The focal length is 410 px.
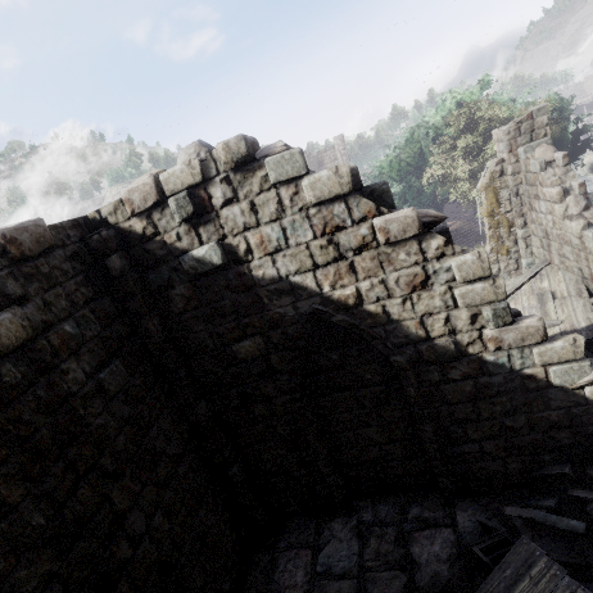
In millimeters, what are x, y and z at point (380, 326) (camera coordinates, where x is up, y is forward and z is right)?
(-489, 6534, 1301)

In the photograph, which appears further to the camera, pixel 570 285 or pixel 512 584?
pixel 570 285

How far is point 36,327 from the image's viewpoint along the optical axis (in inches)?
183

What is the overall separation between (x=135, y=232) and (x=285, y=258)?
2.43 m

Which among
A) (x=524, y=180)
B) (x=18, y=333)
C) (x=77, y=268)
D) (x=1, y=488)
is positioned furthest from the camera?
(x=524, y=180)

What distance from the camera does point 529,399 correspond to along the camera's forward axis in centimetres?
670

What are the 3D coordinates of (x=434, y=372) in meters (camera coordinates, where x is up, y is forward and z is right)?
(-1.25, 6.71, 2.21)

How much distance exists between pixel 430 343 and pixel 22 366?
218 inches

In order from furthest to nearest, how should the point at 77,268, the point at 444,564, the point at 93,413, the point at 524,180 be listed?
1. the point at 524,180
2. the point at 444,564
3. the point at 77,268
4. the point at 93,413

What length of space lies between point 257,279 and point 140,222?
2.03 m

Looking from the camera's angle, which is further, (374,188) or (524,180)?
(524,180)

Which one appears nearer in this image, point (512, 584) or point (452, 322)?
point (512, 584)

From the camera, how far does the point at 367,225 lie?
20.1 feet

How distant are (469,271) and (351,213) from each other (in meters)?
1.89

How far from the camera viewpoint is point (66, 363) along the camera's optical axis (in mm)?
4897

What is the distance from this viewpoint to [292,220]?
244 inches

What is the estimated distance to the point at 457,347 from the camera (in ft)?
21.3

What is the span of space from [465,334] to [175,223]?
479cm

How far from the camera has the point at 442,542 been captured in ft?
21.8

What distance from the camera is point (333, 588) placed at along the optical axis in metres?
6.45

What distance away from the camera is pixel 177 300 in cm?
676

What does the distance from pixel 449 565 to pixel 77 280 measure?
23.2 feet

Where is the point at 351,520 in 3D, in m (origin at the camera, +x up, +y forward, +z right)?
(-4.26, 7.55, 1.03)
